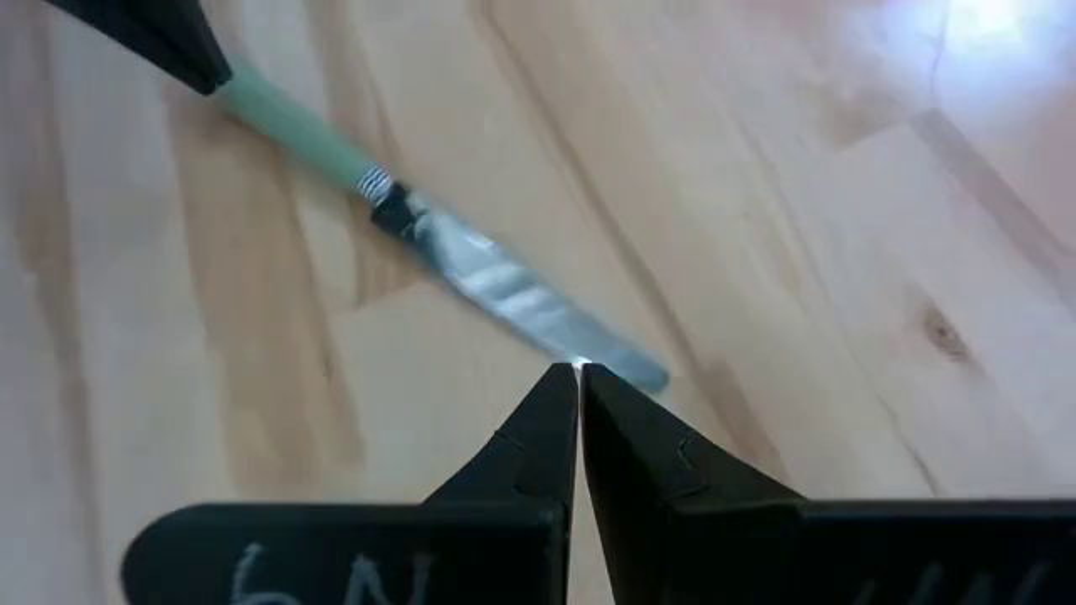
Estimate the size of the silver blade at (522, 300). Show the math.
Physical size ~ 12.4 cm
Edge pixels: (359, 183), (651, 392)
Size in pixels = sqrt((651 - 359)**2 + (392 - 183)**2) = 359 px
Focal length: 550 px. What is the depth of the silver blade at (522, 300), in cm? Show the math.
Depth = focal length * physical size / size in pixels = 550 * 12.4 / 359 = 19.0 cm
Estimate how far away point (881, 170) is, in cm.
18.0
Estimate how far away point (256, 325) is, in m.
0.187
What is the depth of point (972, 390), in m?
0.154
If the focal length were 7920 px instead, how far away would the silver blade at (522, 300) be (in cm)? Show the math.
Depth = focal length * physical size / size in pixels = 7920 * 12.4 / 359 = 273.6 cm
